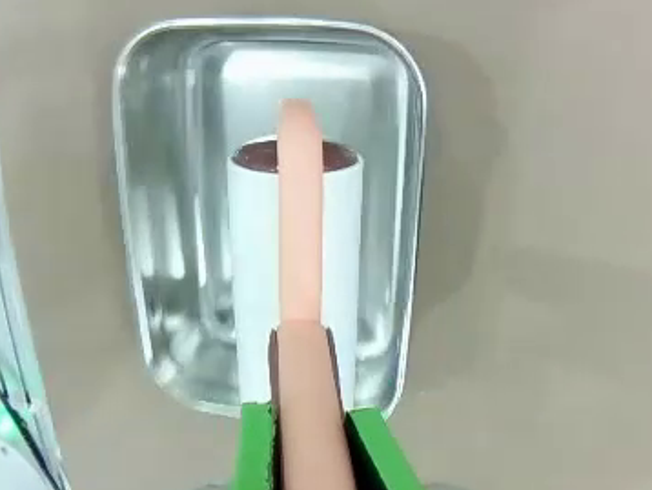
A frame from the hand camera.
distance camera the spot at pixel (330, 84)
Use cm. 29.8 centimetres
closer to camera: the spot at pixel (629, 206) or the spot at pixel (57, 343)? the spot at pixel (629, 206)
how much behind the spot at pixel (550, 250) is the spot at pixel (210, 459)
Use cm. 9.9 centimetres
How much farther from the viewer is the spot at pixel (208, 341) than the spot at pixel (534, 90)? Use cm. 7.1 centimetres
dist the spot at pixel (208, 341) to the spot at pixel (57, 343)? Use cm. 11.8 centimetres
